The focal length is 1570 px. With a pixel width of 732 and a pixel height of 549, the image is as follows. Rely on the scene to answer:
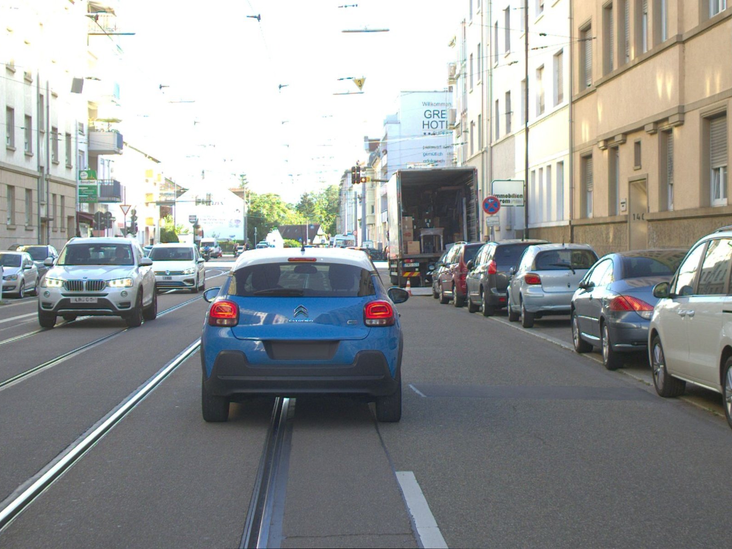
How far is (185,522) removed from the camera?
8683mm

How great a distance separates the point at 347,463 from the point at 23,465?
89.4 inches

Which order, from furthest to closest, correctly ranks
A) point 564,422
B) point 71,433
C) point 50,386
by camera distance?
point 50,386 → point 564,422 → point 71,433

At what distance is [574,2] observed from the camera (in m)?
47.1

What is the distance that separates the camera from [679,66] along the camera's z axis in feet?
107

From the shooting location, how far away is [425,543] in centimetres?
809

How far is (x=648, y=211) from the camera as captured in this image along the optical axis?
3680 cm

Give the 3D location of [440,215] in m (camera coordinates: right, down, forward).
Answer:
(2.81, -2.20, 58.75)

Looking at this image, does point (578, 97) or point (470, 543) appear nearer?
point (470, 543)

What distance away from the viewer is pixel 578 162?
46393 mm

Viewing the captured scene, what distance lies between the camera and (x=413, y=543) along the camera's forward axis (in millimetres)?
8228

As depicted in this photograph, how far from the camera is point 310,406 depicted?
12762 millimetres

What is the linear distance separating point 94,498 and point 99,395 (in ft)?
20.8

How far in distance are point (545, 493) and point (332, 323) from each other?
3.09m

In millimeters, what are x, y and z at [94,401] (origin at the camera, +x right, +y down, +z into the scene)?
(-2629, 1223, 15122)

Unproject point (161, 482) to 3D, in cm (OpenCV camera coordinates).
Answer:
(-132, 133, 1006)

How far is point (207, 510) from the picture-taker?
29.8 feet

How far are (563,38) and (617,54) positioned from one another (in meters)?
10.1

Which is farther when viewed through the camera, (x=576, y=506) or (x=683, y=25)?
(x=683, y=25)

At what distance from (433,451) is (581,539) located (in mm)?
3310

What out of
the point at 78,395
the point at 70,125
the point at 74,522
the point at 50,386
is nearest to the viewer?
the point at 74,522

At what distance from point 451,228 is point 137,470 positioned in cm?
4113
